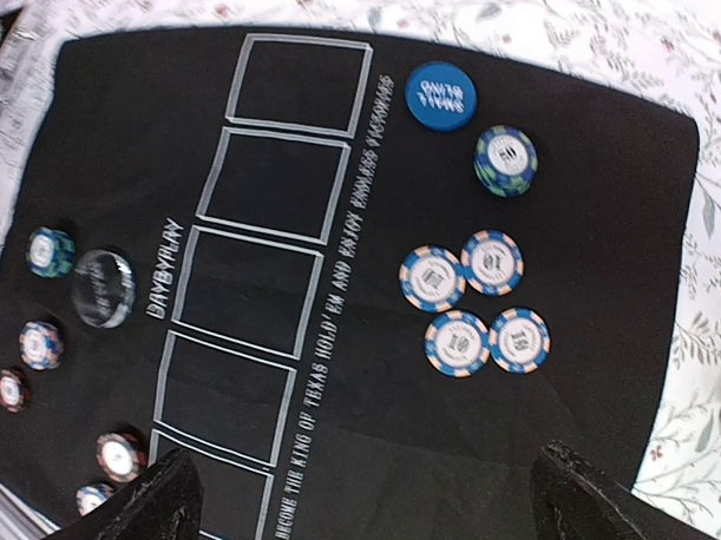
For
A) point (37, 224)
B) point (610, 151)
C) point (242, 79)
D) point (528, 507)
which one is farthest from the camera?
point (37, 224)

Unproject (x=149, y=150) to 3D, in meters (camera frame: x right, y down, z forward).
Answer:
(-0.170, -0.096, 0.284)

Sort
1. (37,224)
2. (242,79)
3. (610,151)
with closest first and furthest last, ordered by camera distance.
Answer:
(610,151)
(242,79)
(37,224)

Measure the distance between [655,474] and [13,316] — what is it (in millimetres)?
564

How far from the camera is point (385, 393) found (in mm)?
243

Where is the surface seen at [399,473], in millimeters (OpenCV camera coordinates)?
(25, 130, 234)

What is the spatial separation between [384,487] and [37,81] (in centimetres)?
54.6

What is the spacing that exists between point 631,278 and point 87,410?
42.5 cm

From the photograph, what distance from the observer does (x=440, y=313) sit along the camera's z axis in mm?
245

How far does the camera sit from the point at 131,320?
0.883 ft

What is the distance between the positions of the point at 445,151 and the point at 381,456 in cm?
20.4

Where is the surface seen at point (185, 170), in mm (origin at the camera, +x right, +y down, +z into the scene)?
(-132, -75, 279)

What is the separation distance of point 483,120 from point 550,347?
0.158 m

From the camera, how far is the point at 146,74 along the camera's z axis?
288 mm

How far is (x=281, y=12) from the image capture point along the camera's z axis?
297mm

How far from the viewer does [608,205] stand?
0.785 feet

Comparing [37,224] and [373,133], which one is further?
[37,224]

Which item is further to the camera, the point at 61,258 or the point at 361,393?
the point at 61,258

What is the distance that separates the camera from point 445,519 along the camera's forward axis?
22.6 centimetres

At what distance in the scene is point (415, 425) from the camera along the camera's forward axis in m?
0.238

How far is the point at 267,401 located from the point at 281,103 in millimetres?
209

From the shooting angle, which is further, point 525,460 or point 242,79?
point 242,79

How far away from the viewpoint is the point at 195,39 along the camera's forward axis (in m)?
0.281
